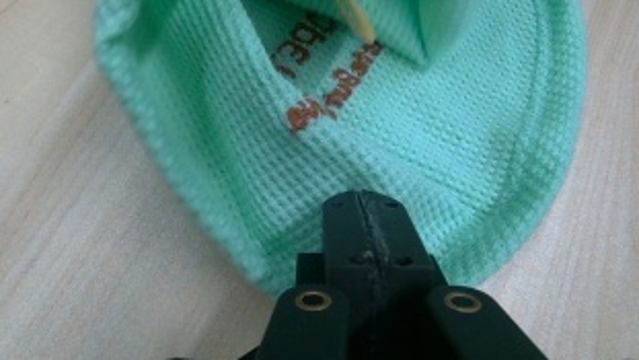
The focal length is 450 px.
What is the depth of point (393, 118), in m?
0.108
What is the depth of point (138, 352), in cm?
10.3
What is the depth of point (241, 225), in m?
0.095
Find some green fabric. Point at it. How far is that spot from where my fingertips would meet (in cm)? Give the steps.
Where the fingertips would meet: at (358, 231), depth ≈ 11.4 cm
Green fabric: at (428, 118), depth ≈ 11.0 cm
Ahead = object depth - fingertip depth = 11.0 - 11.4 = -0.4 cm
Right of the fingertips ≈ 1.7 cm
Down from the fingertips ≈ -2.8 cm
Distance = sqrt(ahead^2 + right^2 + down^2) = sqrt((-0.4)^2 + 1.7^2 + (-2.8)^2) = 3.3 cm
